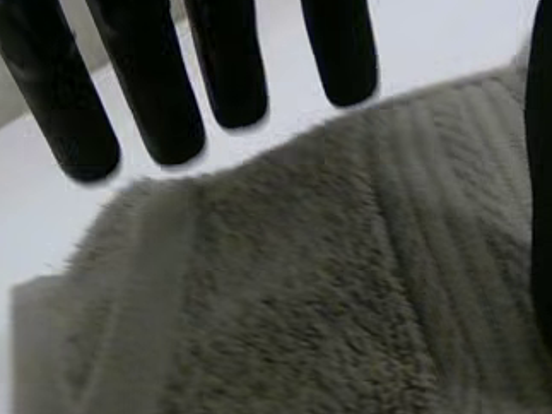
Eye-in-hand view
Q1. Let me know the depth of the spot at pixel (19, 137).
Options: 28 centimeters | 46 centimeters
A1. 46 centimeters

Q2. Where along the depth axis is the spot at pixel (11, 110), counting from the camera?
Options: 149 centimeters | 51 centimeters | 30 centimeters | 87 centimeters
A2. 51 centimeters

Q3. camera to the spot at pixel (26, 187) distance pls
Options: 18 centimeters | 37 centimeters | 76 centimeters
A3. 37 centimeters

